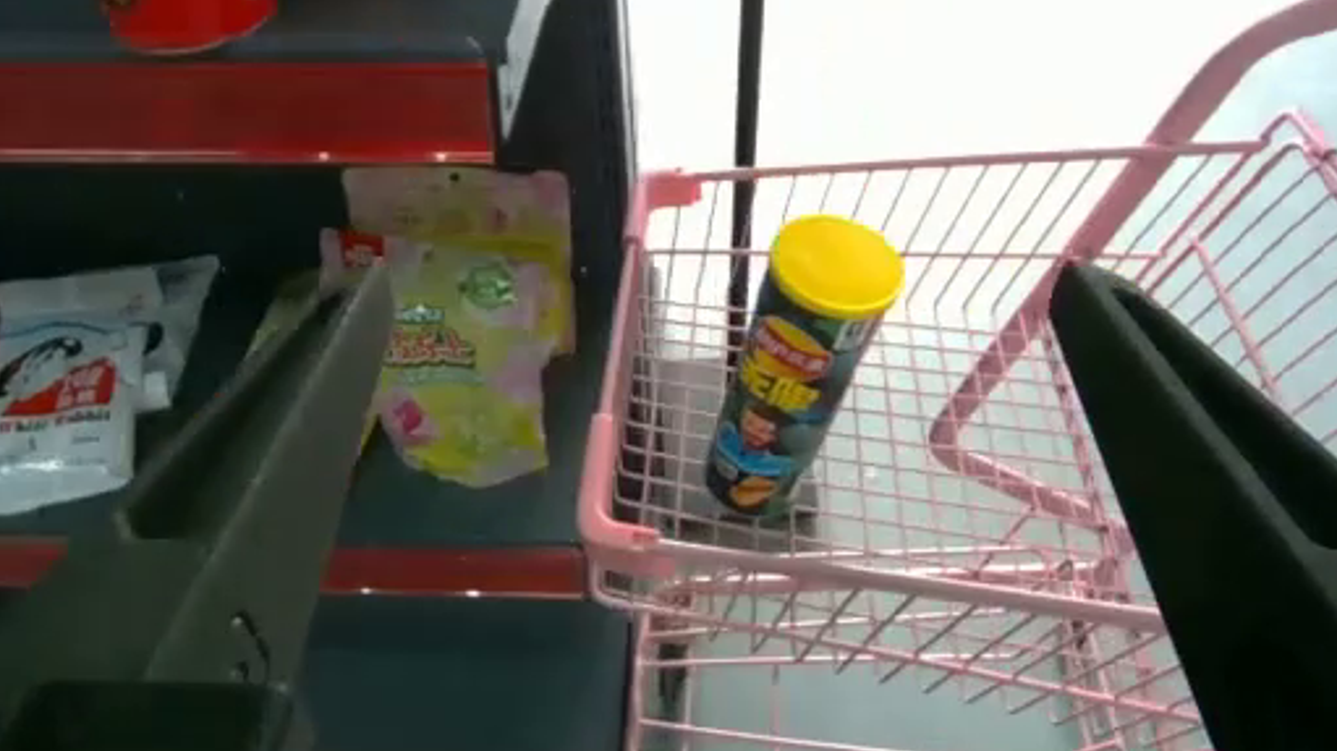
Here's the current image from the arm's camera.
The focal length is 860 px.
[request] Measure the width of the yellow lid at (838, 268) from the image. (in m) Use a full sentence.
[reply] The yellow lid at (838, 268) has a width of 0.066 meters.
